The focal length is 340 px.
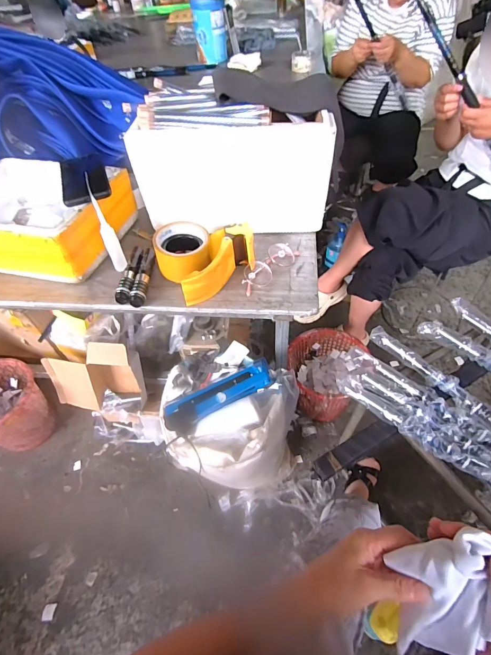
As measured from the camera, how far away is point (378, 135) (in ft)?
5.261

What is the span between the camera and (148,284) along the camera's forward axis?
564mm

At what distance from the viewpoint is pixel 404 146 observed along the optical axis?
159.7 centimetres

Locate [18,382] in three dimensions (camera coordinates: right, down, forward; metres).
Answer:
(-0.823, 0.208, 1.220)

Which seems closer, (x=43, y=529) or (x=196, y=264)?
(x=196, y=264)

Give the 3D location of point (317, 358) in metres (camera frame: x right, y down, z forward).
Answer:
(0.274, 0.128, 1.261)

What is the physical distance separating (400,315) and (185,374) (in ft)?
3.644

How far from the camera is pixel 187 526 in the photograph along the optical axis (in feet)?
3.348

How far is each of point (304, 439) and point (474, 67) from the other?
1.211m

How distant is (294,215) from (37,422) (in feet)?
3.656

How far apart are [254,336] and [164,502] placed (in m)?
0.753

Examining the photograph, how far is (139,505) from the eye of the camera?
1061 mm

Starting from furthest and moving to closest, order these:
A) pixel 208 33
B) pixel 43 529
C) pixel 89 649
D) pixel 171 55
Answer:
pixel 171 55
pixel 208 33
pixel 43 529
pixel 89 649

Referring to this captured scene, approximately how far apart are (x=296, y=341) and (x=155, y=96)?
81.8 cm

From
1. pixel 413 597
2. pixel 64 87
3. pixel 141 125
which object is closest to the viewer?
pixel 413 597

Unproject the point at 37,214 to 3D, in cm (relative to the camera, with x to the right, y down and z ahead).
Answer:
(-35.8, -18.9, 60.7)

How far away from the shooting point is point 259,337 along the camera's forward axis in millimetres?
1515

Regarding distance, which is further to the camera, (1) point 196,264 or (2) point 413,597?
(1) point 196,264

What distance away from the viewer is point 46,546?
3.247 ft

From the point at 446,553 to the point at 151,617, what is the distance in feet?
3.135

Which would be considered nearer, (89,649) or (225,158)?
(225,158)

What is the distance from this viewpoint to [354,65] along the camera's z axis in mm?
1451

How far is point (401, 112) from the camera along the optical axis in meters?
1.528
